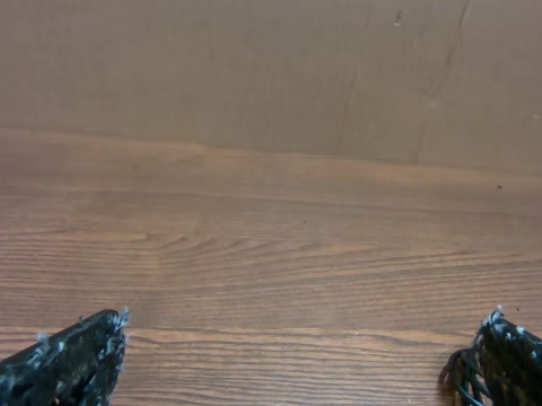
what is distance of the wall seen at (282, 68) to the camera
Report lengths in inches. About 21.7 in.
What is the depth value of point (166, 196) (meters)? About 0.465 m.
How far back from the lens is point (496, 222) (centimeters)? About 48.4 cm.
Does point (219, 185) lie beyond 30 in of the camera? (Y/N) N.
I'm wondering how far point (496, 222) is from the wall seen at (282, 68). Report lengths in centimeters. About 38.2 cm.
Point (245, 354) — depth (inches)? About 11.0 in.
